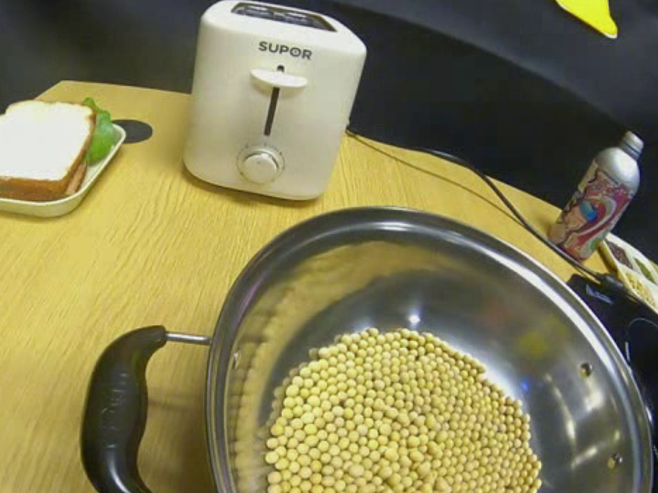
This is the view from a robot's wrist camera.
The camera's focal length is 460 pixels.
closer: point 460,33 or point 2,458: point 2,458
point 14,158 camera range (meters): 0.251
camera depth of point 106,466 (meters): 0.103
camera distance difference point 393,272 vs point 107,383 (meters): 0.142
